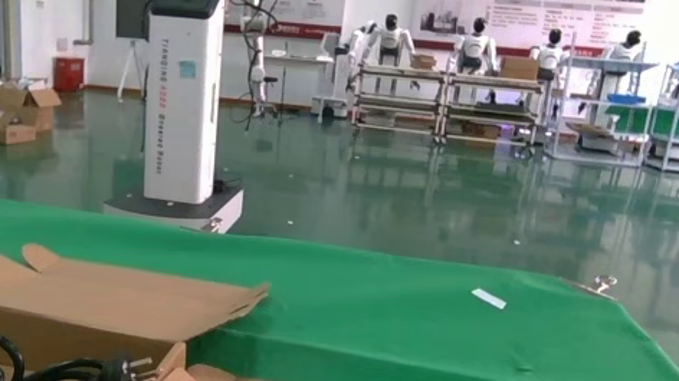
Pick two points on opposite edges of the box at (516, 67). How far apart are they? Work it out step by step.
Real size ≈ 32.8 cm
Opposite edges: (503, 66), (537, 70)
Size in the image = √((537 − 503)² + (70 − 66)²) = 34 px
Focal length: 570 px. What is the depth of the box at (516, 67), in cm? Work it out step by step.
Depth = focal length × real size / size in the image = 570 × 32.8 / 34 = 549.9 cm
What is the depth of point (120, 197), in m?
2.646
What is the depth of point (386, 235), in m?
3.249
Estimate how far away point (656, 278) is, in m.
2.885
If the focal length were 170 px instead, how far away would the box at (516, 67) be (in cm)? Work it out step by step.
Depth = focal length × real size / size in the image = 170 × 32.8 / 34 = 164.0 cm
